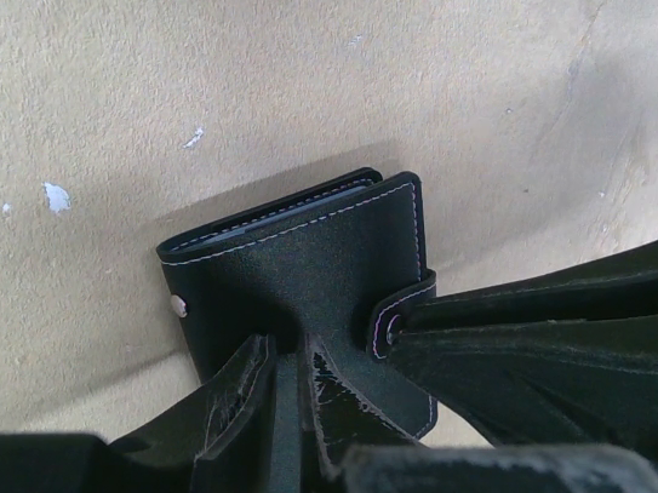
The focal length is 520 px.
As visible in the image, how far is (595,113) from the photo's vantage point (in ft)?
0.719

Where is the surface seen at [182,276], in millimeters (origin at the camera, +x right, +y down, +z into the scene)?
(-38, 8, 134)

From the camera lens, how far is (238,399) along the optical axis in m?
0.092

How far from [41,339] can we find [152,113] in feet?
0.211

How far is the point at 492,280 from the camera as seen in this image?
0.716ft

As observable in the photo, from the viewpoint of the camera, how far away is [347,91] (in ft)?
0.508

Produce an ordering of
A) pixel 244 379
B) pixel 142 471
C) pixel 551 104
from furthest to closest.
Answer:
pixel 551 104 → pixel 244 379 → pixel 142 471

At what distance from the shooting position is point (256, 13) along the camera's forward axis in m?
0.134

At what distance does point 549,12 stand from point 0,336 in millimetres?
201

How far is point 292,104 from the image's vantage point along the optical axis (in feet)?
0.481

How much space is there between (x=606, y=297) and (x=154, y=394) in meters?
0.128

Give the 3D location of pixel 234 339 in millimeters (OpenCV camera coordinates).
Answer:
(-27, 26, 146)

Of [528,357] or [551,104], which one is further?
[551,104]

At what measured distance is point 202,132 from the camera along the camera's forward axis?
0.446 ft

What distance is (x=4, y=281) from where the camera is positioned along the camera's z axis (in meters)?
0.121

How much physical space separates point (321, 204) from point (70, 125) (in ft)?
0.220

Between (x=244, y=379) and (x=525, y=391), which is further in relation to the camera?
(x=525, y=391)

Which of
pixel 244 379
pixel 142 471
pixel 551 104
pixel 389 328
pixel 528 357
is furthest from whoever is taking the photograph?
pixel 551 104

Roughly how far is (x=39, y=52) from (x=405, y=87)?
103 millimetres

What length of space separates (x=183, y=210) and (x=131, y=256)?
18 millimetres

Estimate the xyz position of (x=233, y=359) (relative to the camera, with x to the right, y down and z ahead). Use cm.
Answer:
(-2.2, 2.5, 11.6)

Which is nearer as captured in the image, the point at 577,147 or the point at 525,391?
the point at 525,391

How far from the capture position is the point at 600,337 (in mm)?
118
